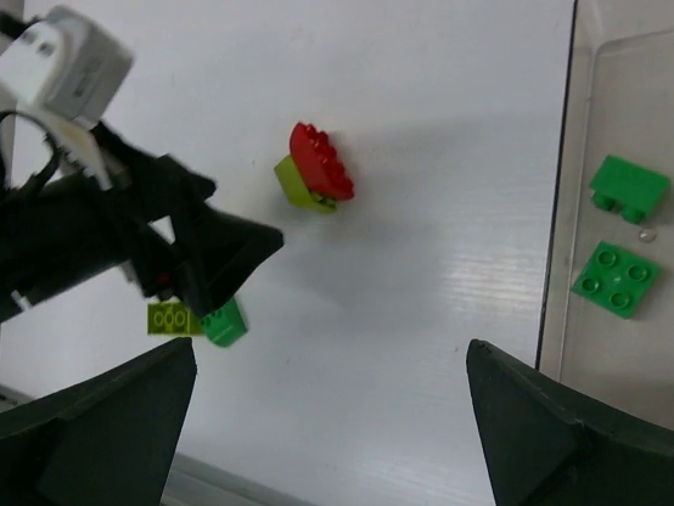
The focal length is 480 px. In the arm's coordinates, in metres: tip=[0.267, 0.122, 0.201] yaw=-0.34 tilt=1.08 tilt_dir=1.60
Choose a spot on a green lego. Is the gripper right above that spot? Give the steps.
Green lego: at (617, 279)
Where the gripper would land: (505, 341)
Gap right in the image ≈ 0.066 m
Gap up in the image ≈ 0.033 m
Image right, in the arm's axes = (cos(yaw), sin(yaw)) = (cos(-0.34), sin(-0.34)) = (0.943, -0.333)
Image up, in the arm's axes = (-sin(yaw), cos(yaw)) = (0.333, 0.943)
Move = gap right · image right + gap up · image up = 0.066 · (0.943, -0.333) + 0.033 · (0.333, 0.943) = (0.073, 0.009) m
Goal = tip + move = (0.267, 0.122) + (0.073, 0.009) = (0.340, 0.131) m
Distance to move = √(0.073² + 0.009²) = 0.074 m
Lined up (within 0.02 m)? 0.074 ≥ 0.02, so no
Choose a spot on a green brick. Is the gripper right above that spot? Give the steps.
Green brick: at (224, 325)
Where the gripper would land: (505, 341)
Gap right in the image ≈ -0.236 m
Gap up in the image ≈ 0.012 m
Image right, in the arm's axes = (cos(yaw), sin(yaw)) = (cos(-0.34), sin(-0.34)) = (0.943, -0.333)
Image up, in the arm's axes = (-sin(yaw), cos(yaw)) = (0.333, 0.943)
Move = gap right · image right + gap up · image up = -0.236 · (0.943, -0.333) + 0.012 · (0.333, 0.943) = (-0.219, 0.090) m
Goal = tip + move = (0.267, 0.122) + (-0.219, 0.090) = (0.048, 0.212) m
Distance to move = √((-0.219)² + 0.090²) = 0.237 m
Lined up (within 0.02 m)? 0.237 ≥ 0.02, so no
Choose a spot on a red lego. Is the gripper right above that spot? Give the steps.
Red lego: at (314, 155)
Where the gripper would land: (505, 341)
Gap right in the image ≈ -0.124 m
Gap up in the image ≈ 0.135 m
Image right, in the arm's axes = (cos(yaw), sin(yaw)) = (cos(-0.34), sin(-0.34)) = (0.943, -0.333)
Image up, in the arm's axes = (-sin(yaw), cos(yaw)) = (0.333, 0.943)
Move = gap right · image right + gap up · image up = -0.124 · (0.943, -0.333) + 0.135 · (0.333, 0.943) = (-0.072, 0.169) m
Goal = tip + move = (0.267, 0.122) + (-0.072, 0.169) = (0.195, 0.291) m
Distance to move = √((-0.072)² + 0.169²) = 0.184 m
Lined up (within 0.02 m)? 0.184 ≥ 0.02, so no
